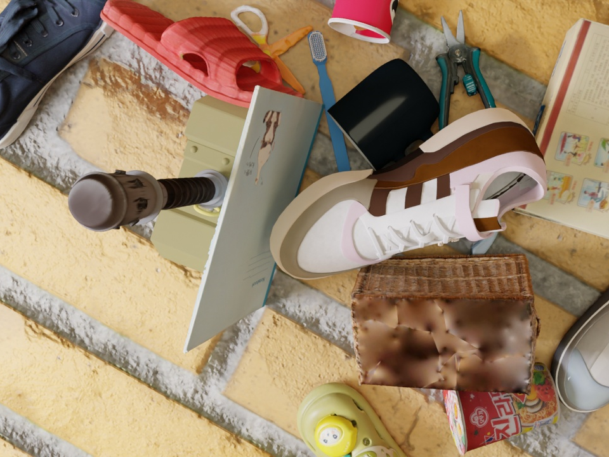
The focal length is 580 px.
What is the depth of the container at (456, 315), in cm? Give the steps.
Opposite edges: (352, 322), (539, 322)
True span across the view: about 19.9 cm
Span in the image = 539 - 352 = 187 px
Distance = focal length * true span / span in the image = 580 * 19.9 / 187 = 61.7 cm
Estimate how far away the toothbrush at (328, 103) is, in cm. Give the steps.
Opposite edges: (314, 31), (345, 170)
True span across the view: about 16.3 cm
Span in the image = sqrt((345 - 314)^2 + (170 - 31)^2) = 142 px
Distance = focal length * true span / span in the image = 580 * 16.3 / 142 = 66.6 cm
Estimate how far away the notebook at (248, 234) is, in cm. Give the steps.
Opposite edges: (272, 89), (198, 346)
True span across the view: about 27.4 cm
Span in the image = sqrt((272 - 198)^2 + (346 - 89)^2) = 267 px
Distance = focal length * true span / span in the image = 580 * 27.4 / 267 = 59.5 cm
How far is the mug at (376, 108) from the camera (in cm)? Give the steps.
Opposite edges: (353, 144), (427, 85)
True span across the view: about 10.2 cm
Span in the image = sqrt((427 - 353)^2 + (144 - 85)^2) = 95 px
Distance = focal length * true span / span in the image = 580 * 10.2 / 95 = 62.3 cm
